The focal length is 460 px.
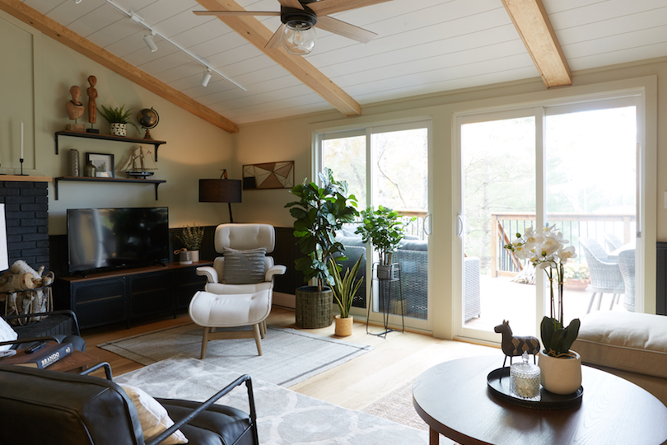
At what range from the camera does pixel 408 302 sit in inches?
176

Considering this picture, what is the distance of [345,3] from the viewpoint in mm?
2283

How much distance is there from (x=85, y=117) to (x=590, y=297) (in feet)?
16.2

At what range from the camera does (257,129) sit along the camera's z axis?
18.9 feet

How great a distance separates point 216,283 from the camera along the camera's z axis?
425cm

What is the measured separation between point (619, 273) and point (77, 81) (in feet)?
16.8

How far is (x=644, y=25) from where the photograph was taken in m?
2.75

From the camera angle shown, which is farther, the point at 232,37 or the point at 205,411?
the point at 232,37

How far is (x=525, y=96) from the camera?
11.7 feet

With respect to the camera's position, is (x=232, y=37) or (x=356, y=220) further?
(x=356, y=220)

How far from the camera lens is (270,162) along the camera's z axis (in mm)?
5619

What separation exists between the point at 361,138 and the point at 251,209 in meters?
1.89

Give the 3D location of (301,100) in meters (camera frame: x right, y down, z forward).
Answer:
(-0.33, -1.30, 4.87)

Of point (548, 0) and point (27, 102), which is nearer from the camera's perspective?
point (548, 0)

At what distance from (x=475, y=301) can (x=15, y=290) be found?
3697 millimetres

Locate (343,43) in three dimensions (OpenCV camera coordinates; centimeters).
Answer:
(9, -142, 362)

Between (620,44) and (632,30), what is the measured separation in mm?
159

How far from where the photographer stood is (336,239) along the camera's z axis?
15.8ft

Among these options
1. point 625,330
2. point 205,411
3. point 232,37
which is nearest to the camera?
point 205,411

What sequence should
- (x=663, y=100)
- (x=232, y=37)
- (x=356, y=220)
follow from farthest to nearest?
(x=356, y=220)
(x=232, y=37)
(x=663, y=100)

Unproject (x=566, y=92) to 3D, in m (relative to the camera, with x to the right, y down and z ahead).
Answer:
(1.77, -0.98, 3.38)

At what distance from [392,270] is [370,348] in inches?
29.7

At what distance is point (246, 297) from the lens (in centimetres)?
394
